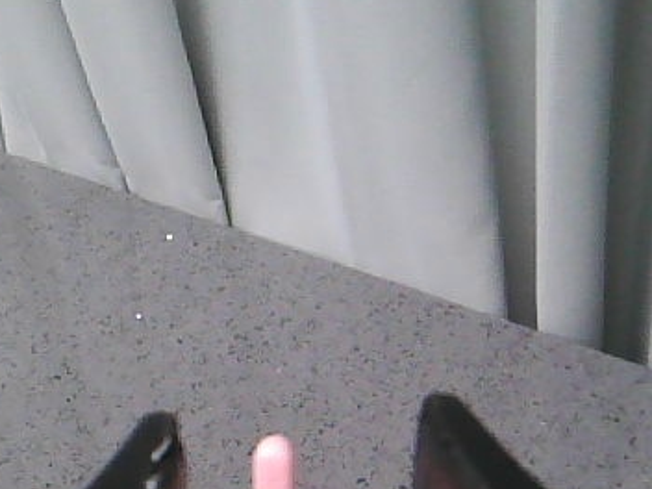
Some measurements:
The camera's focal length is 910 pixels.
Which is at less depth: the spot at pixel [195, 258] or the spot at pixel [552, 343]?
spot at pixel [552, 343]
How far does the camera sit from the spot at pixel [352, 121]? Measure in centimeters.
48.7
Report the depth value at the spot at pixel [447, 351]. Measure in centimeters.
48.7
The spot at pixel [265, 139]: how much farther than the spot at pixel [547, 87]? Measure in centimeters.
13.4
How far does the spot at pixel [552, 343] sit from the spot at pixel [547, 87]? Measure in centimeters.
14.1
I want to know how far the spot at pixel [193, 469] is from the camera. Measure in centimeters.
43.2
